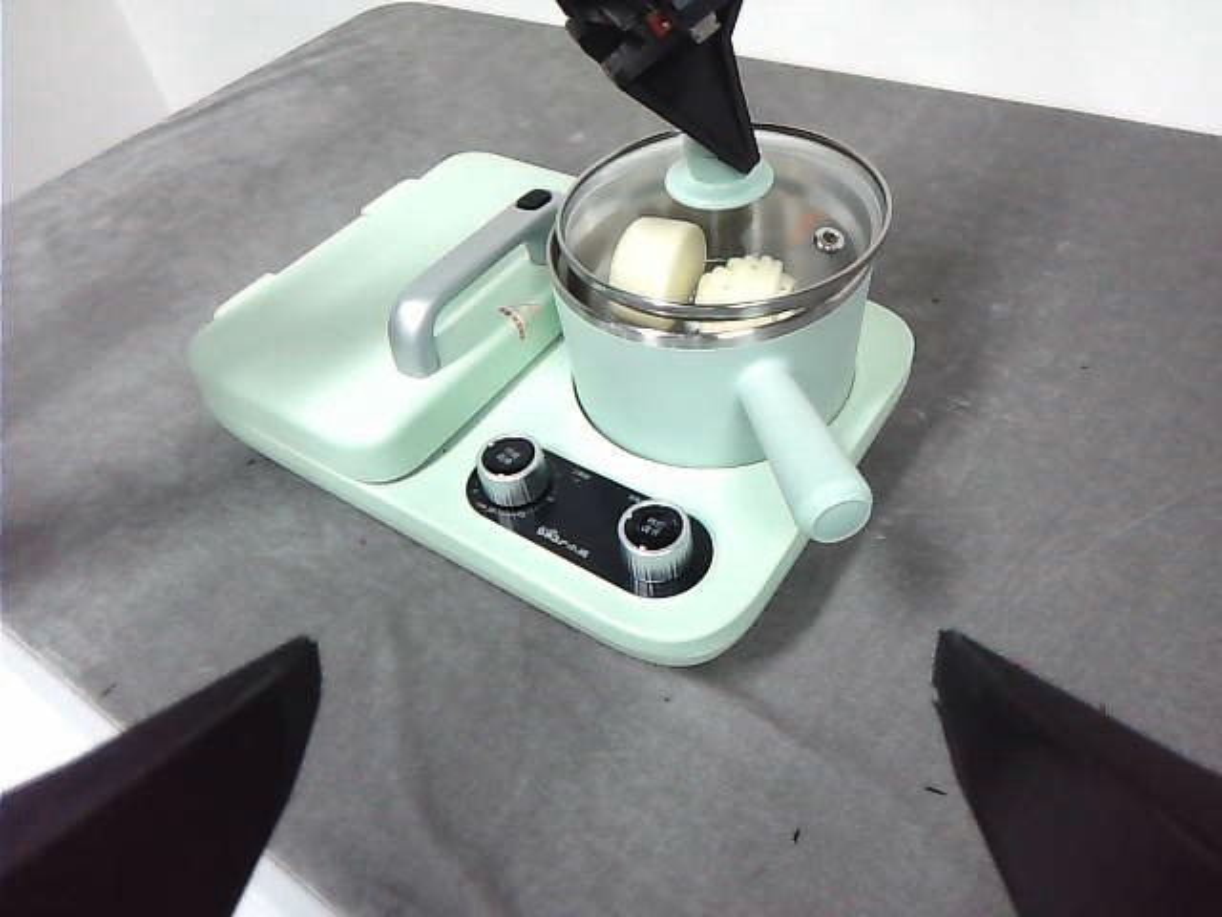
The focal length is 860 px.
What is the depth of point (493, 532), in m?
0.413
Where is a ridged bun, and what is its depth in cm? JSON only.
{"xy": [745, 283], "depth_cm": 42.2}
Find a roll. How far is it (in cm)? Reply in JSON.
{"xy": [653, 255], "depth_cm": 42.9}
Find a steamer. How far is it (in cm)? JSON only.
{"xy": [669, 392], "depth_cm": 39.2}
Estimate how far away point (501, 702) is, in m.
0.413
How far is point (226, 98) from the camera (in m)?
0.921
